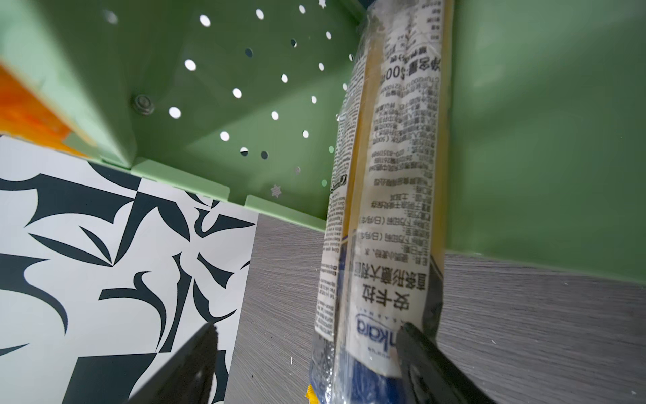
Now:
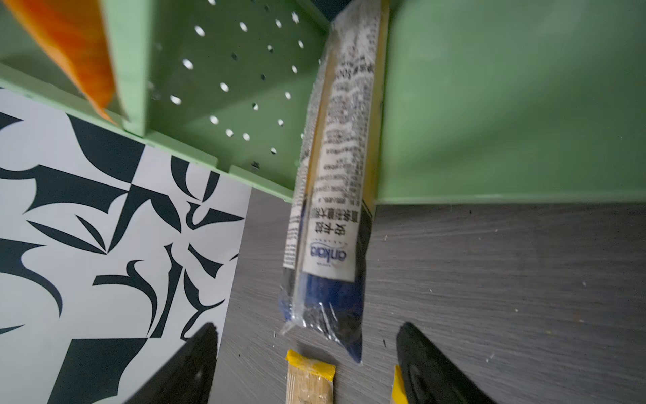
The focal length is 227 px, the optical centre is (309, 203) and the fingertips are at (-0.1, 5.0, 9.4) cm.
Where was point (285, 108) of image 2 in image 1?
[311, 116]
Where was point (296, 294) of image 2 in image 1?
[337, 380]
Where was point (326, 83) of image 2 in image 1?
[368, 85]
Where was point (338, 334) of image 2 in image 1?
out of view
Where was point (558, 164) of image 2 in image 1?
out of view
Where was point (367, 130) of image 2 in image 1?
[435, 152]
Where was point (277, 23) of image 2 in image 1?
[300, 9]
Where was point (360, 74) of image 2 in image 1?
[420, 73]
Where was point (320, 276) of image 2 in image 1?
[374, 370]
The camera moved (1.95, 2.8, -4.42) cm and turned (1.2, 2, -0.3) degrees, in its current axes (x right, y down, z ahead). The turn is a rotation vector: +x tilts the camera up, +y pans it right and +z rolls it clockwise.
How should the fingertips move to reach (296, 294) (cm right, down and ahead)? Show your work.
In image 1: (337, 380)
Lens distortion: small
Without the rotation = (337, 380) rotated by (-1.2, -2, 0.3) degrees = (328, 387)
Disparity in y = 387 - 294 = 93 px
Pixels from centre = 387 - 203 = 184 px
Depth = (focal length · move down - pixels from centre · move ahead) / disparity = (227 · 2.8 - 184 · (-4.42)) / 93 = (635.6 - (-813.28)) / 93 = 1448.88 / 93 = 15.6 cm
Right of the camera ≈ -0.9 cm
Down from the camera ≈ 5.8 cm
Offset = (right, down, depth) - fingertips = (-0.9, 5.8, 15.6) - (-0.1, 5.0, 9.4) = (-0.8, 0.8, 6.2) cm
Would the fingertips close on that exact spot? no
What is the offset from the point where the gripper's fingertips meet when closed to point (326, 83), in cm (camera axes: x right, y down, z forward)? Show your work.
In image 1: (368, 85)
Lens distortion: small
Without the rotation = (368, 85) rotated by (-1.2, -2, 0.3) degrees = (360, 92)
Disparity in x = 360 - 326 = 34 px
Pixels from centre = 360 - 309 = 51 px
Depth = (focal length · move right - pixels from centre · move ahead) / disparity = (227 · 1.95 - 51 · (-4.42)) / 34 = (442.65 - (-225.42)) / 34 = 668.07 / 34 = 19.6 cm
Right of the camera ≈ 1.5 cm
Down from the camera ≈ -9.8 cm
Offset = (right, down, depth) - fingertips = (1.5, -9.8, 19.6) - (-0.1, 5.0, 9.4) = (1.6, -14.8, 10.2) cm
Would the fingertips close on that exact spot? no
